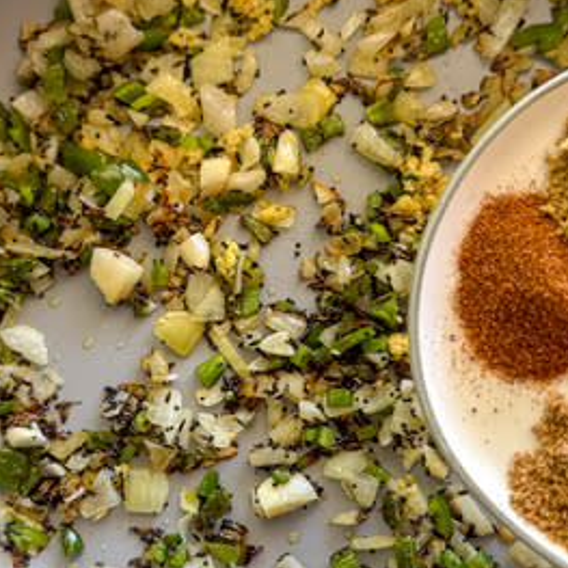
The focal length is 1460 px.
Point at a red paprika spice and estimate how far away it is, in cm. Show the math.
Location: (528, 292)
Edges: (487, 195), (564, 372)
Size in the image = √((564 − 487)² + (372 − 195)²) = 193 px
Actual size ≈ 3.8 cm
Depth = focal length × actual size ÷ size in the image = 1460 × 3.8 ÷ 193 = 28.7 cm
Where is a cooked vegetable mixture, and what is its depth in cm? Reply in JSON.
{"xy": [193, 266], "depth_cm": 34.5}
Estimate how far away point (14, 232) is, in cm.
35.0
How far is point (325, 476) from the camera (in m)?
0.35
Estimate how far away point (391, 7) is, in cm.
35.4
